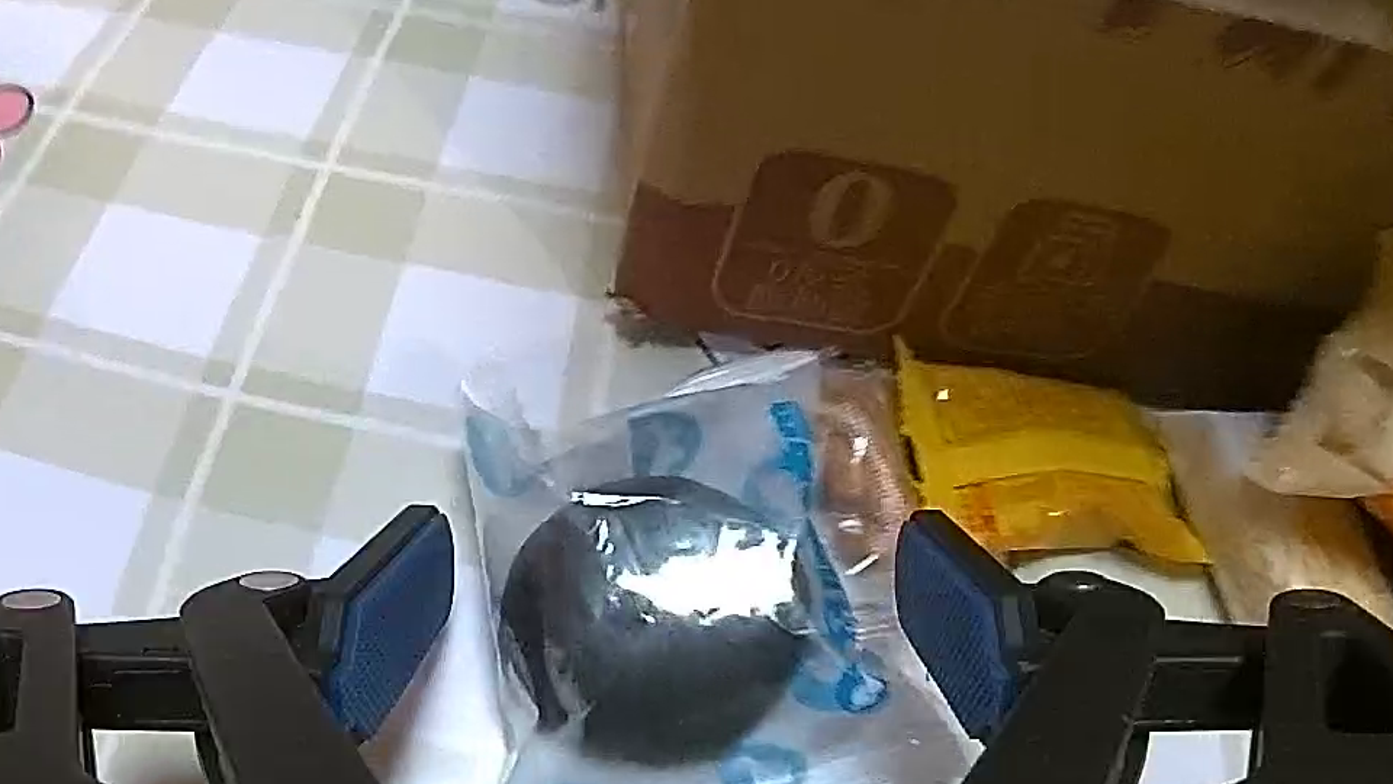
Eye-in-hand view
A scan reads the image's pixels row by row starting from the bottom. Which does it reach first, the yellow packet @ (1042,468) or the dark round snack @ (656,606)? the dark round snack
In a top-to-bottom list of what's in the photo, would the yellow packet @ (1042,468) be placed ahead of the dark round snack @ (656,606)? yes
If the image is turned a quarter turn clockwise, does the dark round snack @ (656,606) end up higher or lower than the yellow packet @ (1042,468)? higher
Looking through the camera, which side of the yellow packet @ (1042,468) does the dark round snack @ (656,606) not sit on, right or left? right
